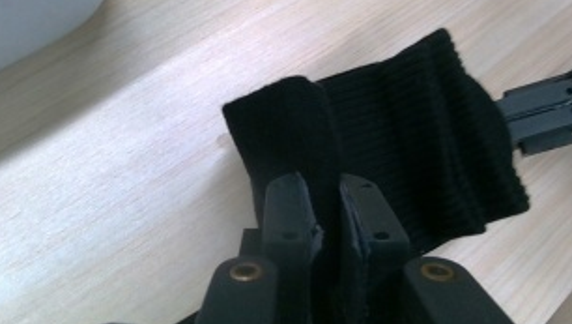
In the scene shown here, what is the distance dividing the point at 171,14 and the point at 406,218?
12.4 cm

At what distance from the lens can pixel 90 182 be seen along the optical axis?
0.464ft

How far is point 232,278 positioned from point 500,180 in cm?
12.1

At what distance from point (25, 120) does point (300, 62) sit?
0.352ft

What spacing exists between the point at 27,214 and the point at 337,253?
0.106 metres

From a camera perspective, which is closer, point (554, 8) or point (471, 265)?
point (471, 265)

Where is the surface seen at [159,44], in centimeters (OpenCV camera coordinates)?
(-4.9, -4.6, 16.0)

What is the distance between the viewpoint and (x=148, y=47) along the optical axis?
0.520 feet

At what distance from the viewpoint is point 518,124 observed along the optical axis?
0.529 ft

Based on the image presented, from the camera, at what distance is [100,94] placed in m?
0.149

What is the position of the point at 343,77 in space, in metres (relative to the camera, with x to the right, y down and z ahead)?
(0.022, -0.032, 0.160)

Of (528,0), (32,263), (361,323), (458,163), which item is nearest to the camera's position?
(361,323)

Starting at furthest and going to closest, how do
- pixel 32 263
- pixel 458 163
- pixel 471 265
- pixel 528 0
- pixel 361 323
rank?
pixel 528 0 → pixel 471 265 → pixel 458 163 → pixel 32 263 → pixel 361 323

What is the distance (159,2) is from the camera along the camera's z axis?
164 millimetres

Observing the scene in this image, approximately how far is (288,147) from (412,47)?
82 mm

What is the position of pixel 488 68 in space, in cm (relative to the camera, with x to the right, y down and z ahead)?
(10.3, -4.7, 20.9)

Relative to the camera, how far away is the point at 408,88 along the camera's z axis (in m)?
0.153

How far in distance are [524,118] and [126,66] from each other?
0.511 ft

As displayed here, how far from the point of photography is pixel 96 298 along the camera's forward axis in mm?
134

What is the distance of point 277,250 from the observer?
7.6 cm

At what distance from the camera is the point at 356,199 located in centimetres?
9.0

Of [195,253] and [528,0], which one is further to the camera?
[528,0]
